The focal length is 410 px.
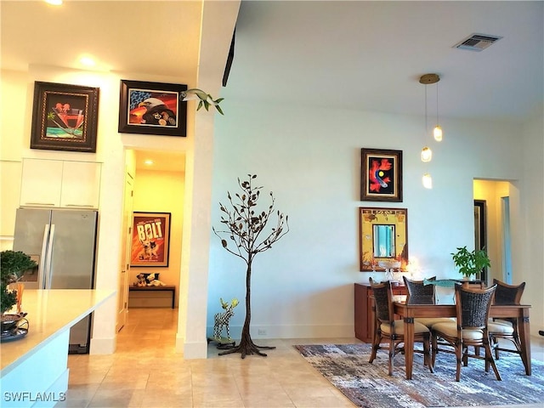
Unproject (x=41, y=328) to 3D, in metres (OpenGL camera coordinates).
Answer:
(-1.07, -0.58, -1.89)

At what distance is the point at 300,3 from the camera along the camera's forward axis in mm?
3398

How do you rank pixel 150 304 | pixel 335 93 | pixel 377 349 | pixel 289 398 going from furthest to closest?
1. pixel 150 304
2. pixel 335 93
3. pixel 377 349
4. pixel 289 398

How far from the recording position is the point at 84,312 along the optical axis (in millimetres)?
2240

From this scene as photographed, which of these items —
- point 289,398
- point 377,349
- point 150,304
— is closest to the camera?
point 289,398

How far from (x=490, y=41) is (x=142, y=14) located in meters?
3.28

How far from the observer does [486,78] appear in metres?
4.86

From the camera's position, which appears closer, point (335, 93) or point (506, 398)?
point (506, 398)

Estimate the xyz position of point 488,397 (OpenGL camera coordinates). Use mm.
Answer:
(1821, -1628, -3434)

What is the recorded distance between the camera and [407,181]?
6.25 meters

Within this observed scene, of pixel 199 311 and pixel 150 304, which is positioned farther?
pixel 150 304

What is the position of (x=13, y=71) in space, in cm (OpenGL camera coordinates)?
(-316, 161, -498)

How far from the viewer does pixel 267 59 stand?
4438 mm

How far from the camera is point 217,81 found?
4.47 m

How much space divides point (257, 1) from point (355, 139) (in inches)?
125

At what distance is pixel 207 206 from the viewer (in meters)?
4.65

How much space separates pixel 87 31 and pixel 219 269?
10.5 ft

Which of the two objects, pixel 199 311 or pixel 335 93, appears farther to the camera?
pixel 335 93

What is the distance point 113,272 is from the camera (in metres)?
4.77

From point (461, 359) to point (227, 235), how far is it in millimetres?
3119

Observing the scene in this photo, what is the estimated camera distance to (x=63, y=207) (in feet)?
15.6

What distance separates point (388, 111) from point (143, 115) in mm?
3544

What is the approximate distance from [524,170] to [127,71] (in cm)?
620
